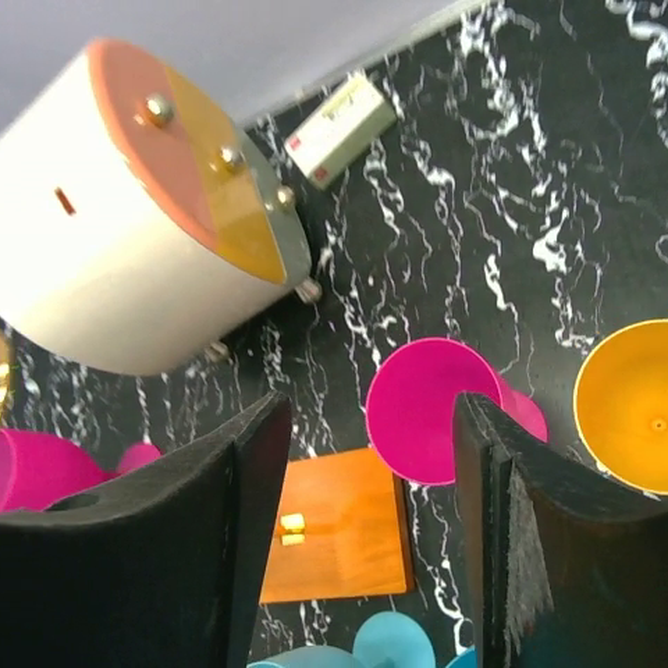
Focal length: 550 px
**Question:** Still short of the white cylinder box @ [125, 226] after the jaws advance 20 in straight ahead? Answer yes or no.
**Answer:** No.

**Question:** Give the horizontal offset in the image from the fingertips to the white cylinder box. Answer in a sentence.
**Answer:** In the left-right direction, the white cylinder box is displaced from the claw by 6.9 in to the left.

